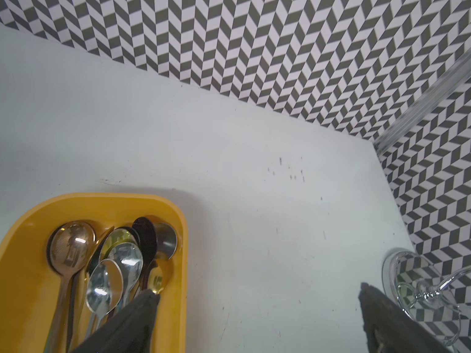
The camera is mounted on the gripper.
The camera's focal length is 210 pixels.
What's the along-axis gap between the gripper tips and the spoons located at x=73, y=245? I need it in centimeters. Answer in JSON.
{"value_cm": 12.1}

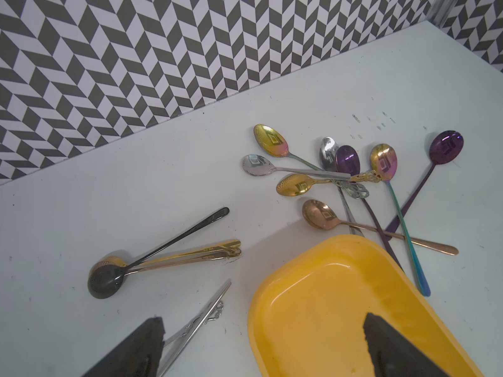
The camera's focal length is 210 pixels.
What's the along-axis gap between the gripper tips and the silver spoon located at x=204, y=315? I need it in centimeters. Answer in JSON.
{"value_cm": 11.5}

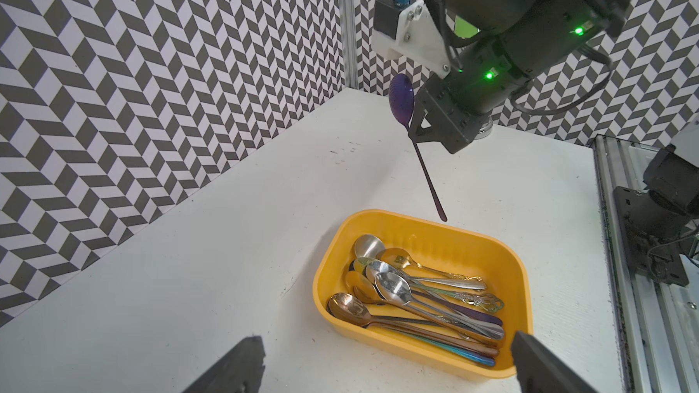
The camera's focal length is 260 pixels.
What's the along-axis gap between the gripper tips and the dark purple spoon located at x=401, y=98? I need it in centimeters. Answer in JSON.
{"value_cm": 25.8}

